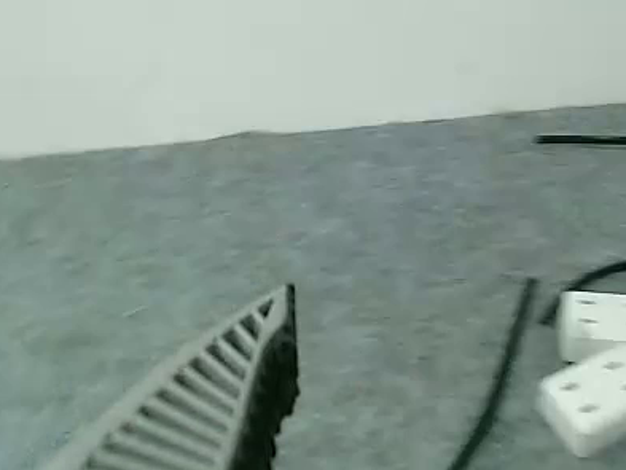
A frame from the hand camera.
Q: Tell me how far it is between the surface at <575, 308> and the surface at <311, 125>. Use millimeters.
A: 254
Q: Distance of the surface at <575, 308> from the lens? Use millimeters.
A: 327
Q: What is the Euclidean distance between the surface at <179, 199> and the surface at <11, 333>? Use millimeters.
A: 127
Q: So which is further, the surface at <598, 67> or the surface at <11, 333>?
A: surface at <598, 67>
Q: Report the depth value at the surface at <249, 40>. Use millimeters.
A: 479
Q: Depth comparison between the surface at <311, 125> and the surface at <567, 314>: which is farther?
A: surface at <311, 125>
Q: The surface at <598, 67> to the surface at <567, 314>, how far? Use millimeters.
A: 232
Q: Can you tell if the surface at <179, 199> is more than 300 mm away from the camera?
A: yes
